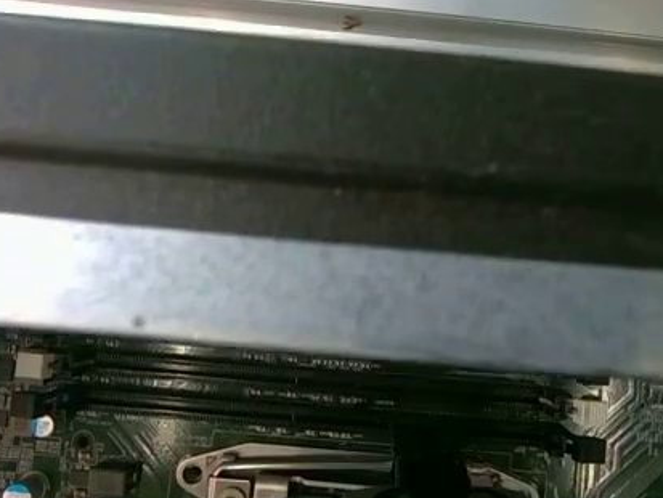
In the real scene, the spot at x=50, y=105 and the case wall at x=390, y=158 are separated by 2.0 centimeters, point to point.
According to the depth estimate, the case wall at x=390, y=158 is 3.7 centimeters from the camera.
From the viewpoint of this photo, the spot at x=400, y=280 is 3.8 centimeters away.
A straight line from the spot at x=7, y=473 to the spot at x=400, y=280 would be 18.9 centimeters long.
